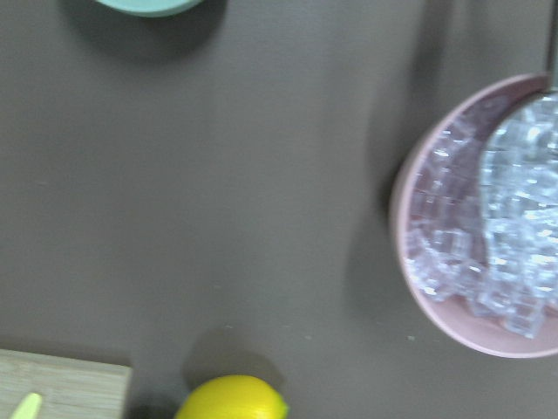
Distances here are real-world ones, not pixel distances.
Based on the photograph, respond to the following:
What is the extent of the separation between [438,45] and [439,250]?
18.0cm

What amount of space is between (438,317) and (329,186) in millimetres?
140

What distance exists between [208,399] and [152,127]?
0.754 feet

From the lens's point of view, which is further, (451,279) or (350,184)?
(350,184)

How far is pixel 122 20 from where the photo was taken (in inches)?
13.01

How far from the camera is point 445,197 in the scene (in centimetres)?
32.8

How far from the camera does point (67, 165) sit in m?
0.339

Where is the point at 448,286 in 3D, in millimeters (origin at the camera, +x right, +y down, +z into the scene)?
(132, 61, 316)

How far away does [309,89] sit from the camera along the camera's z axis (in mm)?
349

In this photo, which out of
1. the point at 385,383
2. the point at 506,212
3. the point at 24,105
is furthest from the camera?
the point at 385,383

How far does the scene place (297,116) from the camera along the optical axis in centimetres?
35.0

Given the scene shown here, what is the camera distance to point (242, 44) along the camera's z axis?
1.116 ft

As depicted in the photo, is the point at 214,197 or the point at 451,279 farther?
the point at 214,197

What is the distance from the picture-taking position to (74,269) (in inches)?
13.78

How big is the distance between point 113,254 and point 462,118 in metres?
0.301

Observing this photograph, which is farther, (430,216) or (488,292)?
(430,216)

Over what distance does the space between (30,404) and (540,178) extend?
437mm

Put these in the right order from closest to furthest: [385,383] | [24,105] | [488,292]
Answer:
[488,292], [24,105], [385,383]

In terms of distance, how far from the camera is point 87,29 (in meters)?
0.329

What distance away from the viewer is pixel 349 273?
0.370 metres

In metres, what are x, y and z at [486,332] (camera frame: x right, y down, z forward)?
(0.159, 0.096, 0.312)

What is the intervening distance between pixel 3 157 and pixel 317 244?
27.6cm

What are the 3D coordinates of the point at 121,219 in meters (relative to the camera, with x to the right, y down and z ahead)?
(-0.137, 0.010, 0.348)
